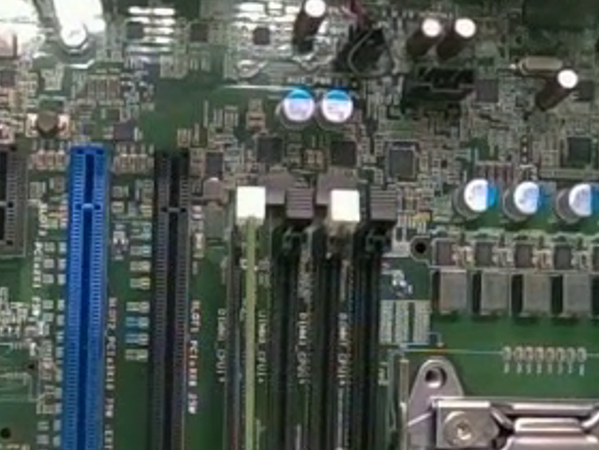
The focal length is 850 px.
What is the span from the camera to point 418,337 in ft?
0.72

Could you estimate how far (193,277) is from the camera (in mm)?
213

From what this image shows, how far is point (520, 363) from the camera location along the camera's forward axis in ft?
0.73

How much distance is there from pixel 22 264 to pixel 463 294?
0.11m

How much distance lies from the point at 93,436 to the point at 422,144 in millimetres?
112

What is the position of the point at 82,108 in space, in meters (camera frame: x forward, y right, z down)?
(0.215, -0.055, -0.030)

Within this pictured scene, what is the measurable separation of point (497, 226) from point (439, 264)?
1.8cm

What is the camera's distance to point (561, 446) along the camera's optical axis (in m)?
0.21

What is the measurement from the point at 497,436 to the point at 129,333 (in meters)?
0.10

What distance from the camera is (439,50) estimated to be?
0.746ft

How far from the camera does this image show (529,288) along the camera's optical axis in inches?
8.74

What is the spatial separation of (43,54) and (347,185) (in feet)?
0.28

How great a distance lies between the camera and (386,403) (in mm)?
215

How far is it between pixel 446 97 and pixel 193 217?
7.1cm

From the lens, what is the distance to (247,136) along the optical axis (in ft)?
0.72

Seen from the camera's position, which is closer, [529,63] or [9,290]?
[9,290]

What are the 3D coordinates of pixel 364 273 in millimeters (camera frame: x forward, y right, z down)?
(217, 16, 13)

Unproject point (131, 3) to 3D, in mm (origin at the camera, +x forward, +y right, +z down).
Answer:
(221, -43, -56)

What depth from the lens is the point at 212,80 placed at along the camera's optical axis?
0.22 meters
